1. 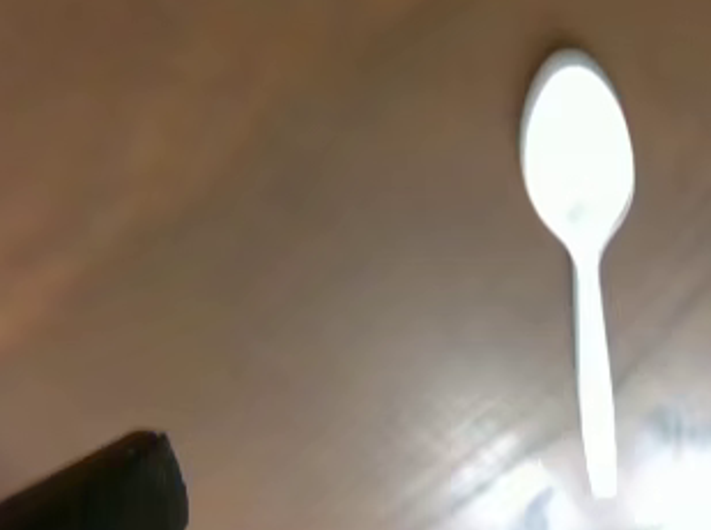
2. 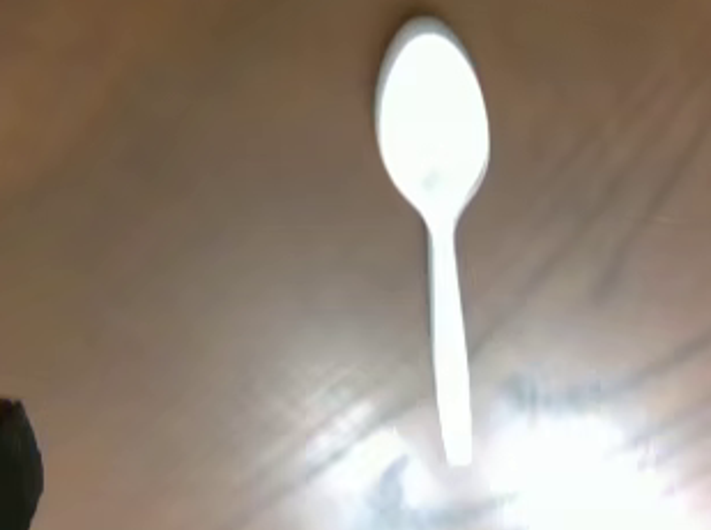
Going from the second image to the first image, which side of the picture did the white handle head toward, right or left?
right
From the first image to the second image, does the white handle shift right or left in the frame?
left
